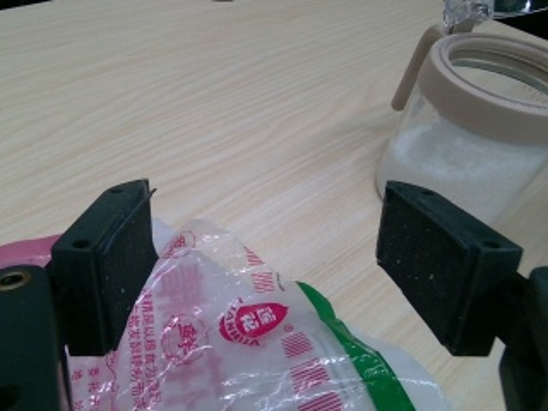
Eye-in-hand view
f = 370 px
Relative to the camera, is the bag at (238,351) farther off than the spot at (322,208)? no
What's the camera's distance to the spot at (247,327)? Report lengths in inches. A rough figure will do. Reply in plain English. The depth is 6 inches.
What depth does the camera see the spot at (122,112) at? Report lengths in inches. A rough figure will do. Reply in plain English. Approximately 11 inches.
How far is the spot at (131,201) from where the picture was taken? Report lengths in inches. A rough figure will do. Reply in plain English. 3 inches, roughly.
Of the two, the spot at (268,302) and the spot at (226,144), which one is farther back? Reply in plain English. That's the spot at (226,144).
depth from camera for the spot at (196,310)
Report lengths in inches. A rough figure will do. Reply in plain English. Estimated at 6 inches.
